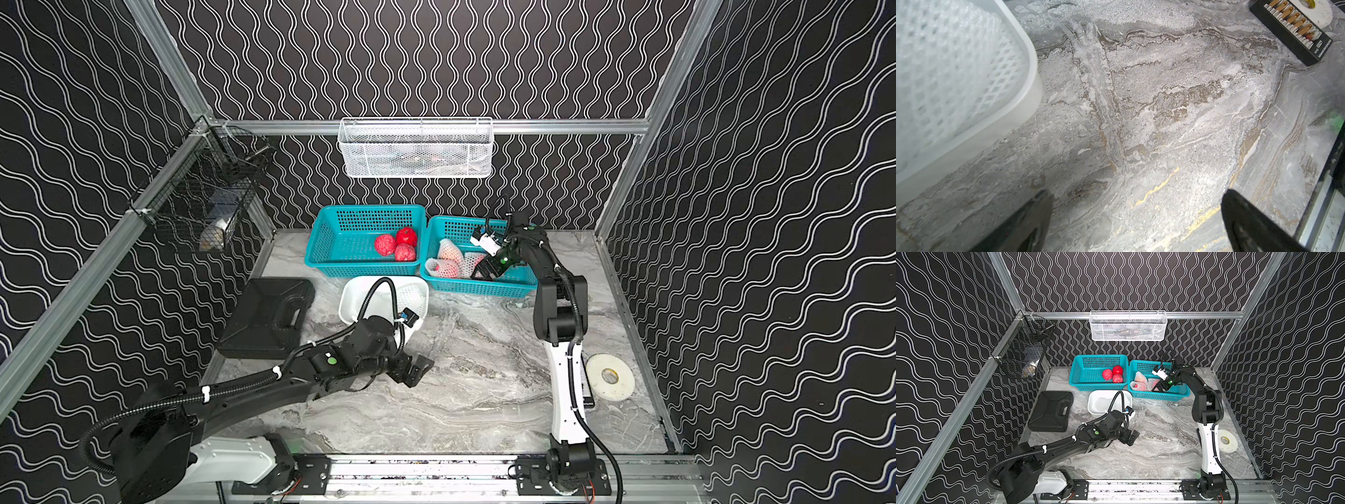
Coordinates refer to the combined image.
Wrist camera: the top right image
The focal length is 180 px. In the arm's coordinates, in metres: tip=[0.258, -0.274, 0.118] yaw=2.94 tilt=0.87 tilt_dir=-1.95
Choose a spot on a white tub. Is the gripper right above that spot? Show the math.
White tub: pixel (1021, 105)
Where the gripper would land: (1119, 189)
Error right in the picture ~ -0.089 m
Error up in the picture ~ 0.063 m
Picture right, in the arm's axes = (cos(yaw), sin(yaw)) = (cos(2.94), sin(2.94)) = (-0.980, 0.200)
Picture up, in the arm's axes = (-sin(yaw), cos(yaw)) = (-0.200, -0.980)
Move = error right * picture right + error up * picture up = -0.089 * (-0.980, 0.200) + 0.063 * (-0.200, -0.980) = (0.075, -0.080) m
Target = tip + move = (0.258, -0.274) + (0.075, -0.080) = (0.333, -0.354) m
Length of the move = sqrt(0.075**2 + (-0.080)**2) = 0.110 m
Lined up (within 0.02 m)? 0.110 >= 0.02, so no
